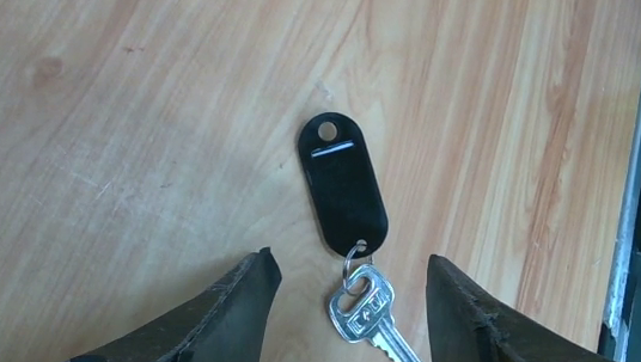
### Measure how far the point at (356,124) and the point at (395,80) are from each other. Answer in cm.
3.5

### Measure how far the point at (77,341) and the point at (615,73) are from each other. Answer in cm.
29.4

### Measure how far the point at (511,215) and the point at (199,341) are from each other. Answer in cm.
17.2

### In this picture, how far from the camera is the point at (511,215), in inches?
8.7

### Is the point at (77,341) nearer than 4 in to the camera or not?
no

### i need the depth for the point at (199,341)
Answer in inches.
3.4

